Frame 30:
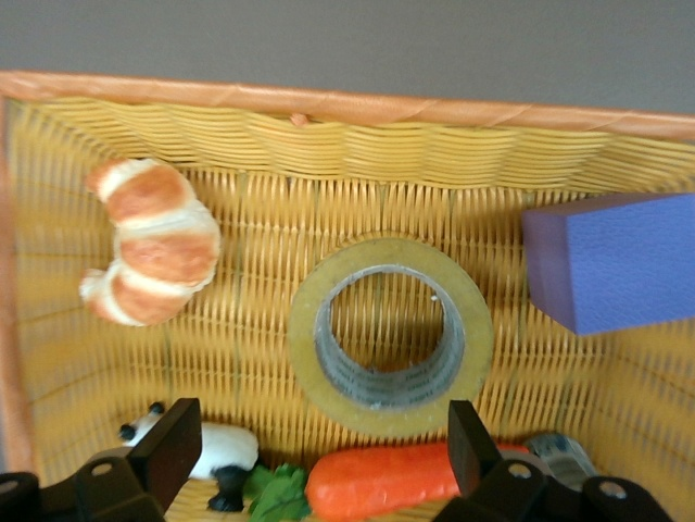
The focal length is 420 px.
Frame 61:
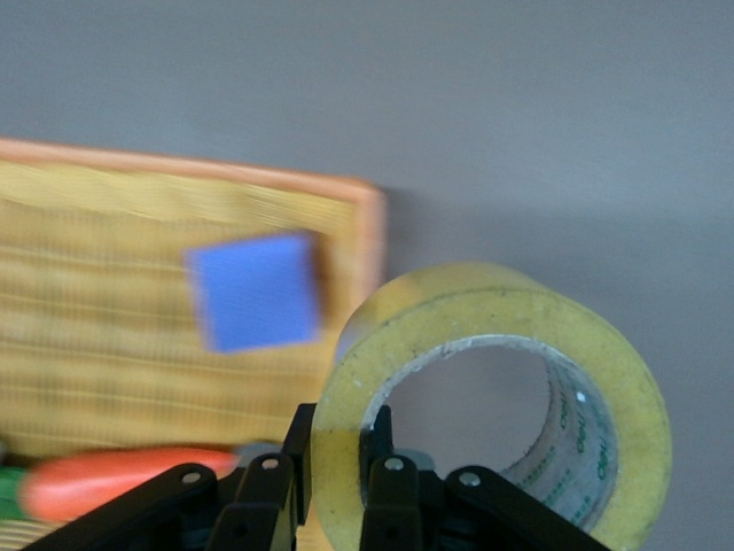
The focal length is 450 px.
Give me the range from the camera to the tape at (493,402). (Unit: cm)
around 33.2 cm
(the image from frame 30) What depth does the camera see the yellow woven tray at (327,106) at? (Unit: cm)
around 20.1 cm
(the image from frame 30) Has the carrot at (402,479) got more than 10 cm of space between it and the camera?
yep
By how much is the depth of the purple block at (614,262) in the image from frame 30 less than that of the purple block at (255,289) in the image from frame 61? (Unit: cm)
4.6 cm
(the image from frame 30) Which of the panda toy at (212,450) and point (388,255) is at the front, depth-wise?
point (388,255)
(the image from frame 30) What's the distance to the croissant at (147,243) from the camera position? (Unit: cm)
around 22.4 cm
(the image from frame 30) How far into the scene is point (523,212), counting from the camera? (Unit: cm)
around 25.3 cm
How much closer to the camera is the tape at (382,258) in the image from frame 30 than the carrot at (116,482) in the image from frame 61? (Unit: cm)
8.8 cm
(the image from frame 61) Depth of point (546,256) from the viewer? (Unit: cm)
around 31.4 cm
